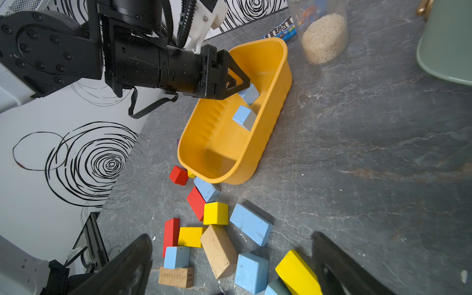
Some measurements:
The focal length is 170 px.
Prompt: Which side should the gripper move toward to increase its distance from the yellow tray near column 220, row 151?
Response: right

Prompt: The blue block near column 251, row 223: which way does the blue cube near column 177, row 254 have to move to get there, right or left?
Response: right

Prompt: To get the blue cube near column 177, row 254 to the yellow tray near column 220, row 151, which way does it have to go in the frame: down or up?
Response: up

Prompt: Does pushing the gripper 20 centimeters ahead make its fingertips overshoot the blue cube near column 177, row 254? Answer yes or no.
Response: Yes

